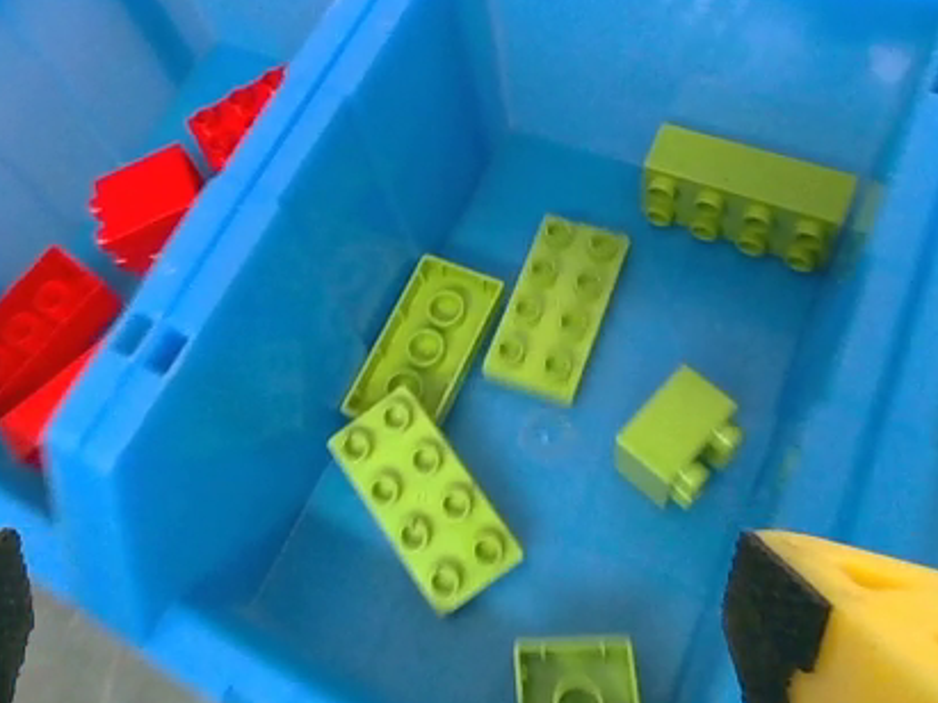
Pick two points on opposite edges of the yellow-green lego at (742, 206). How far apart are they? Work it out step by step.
Physical span ≈ 3.3 cm
Edge pixels: (733, 239), (758, 149)
Span in pixels = √((758 - 733)² + (239 - 149)²) = 93 px
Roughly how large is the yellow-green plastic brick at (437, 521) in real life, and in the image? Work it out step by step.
Physical span ≈ 6.3 cm
Edge pixels: (364, 415), (483, 587)
Span in pixels = √((483 - 364)² + (587 - 415)²) = 209 px
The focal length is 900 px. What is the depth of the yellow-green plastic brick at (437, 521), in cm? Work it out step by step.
Distance from the camera = focal length × physical span / span in pixels = 900 × 6.3 / 209 = 27.1 cm
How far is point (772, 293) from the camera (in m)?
0.30
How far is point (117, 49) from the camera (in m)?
0.37
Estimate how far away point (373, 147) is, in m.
0.27
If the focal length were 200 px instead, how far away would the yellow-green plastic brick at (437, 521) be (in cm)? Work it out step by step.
Distance from the camera = focal length × physical span / span in pixels = 200 × 6.3 / 209 = 6.0 cm
